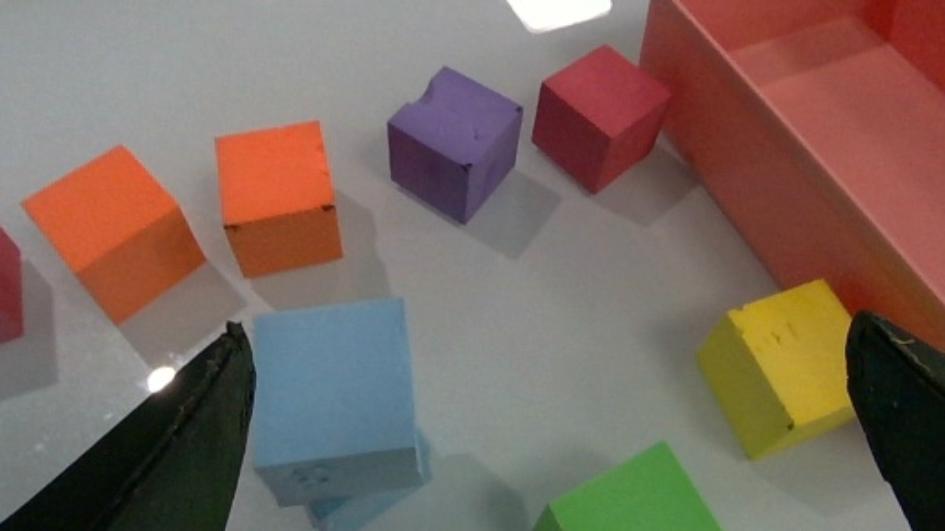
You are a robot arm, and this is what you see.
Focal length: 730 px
Question: How far apart are the jaw tips and the yellow cube?
1: 11 inches 2: 18 inches 3: 7 inches 4: 5 inches
Answer: 1

